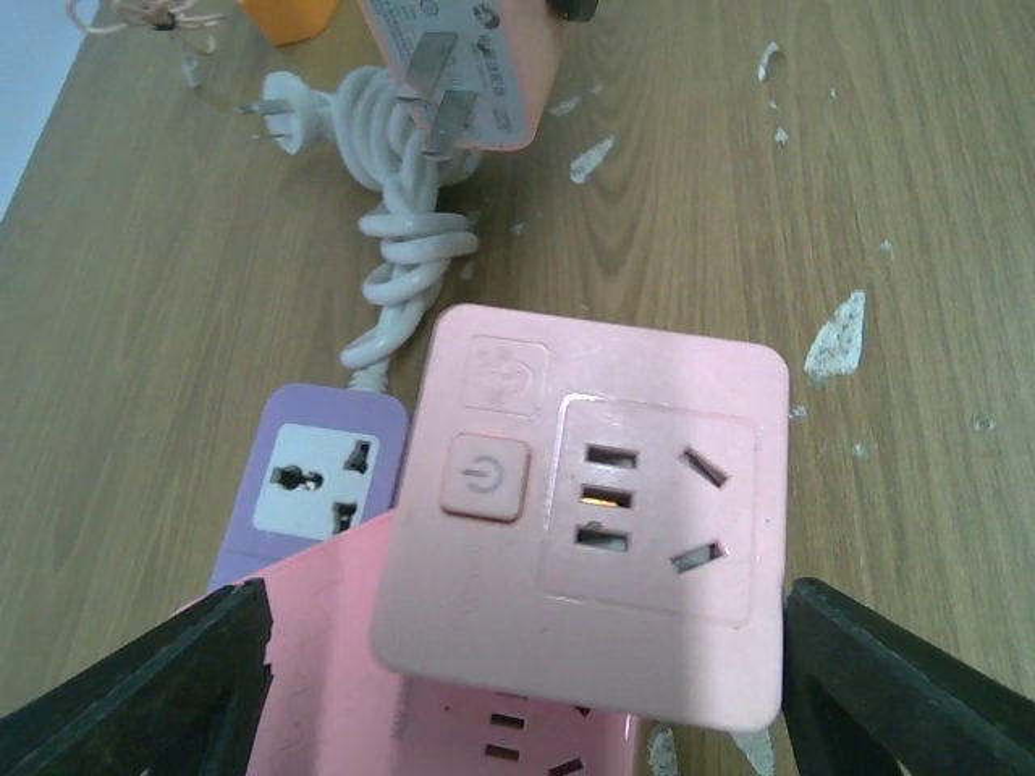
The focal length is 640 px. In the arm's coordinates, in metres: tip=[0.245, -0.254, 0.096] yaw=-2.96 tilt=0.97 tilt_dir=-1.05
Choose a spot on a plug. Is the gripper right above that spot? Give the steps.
Plug: at (594, 492)
Going straight down, the gripper lands at: (520, 622)
Gap right in the picture ~ 0.014 m
Gap up in the picture ~ 0.019 m
Picture right, in the arm's axes = (cos(yaw), sin(yaw)) = (cos(-2.96), sin(-2.96)) = (-0.984, -0.181)
Picture up, in the arm's axes = (-sin(yaw), cos(yaw)) = (0.181, -0.984)
Move = gap right * picture right + gap up * picture up = 0.014 * (-0.984, -0.181) + 0.019 * (0.181, -0.984) = (-0.010, -0.021) m
Goal = tip + move = (0.245, -0.254) + (-0.010, -0.021) = (0.235, -0.275) m
Length of the move = sqrt((-0.010)**2 + (-0.021)**2) = 0.023 m
Lined up (within 0.02 m)? 0.023 >= 0.02, so no
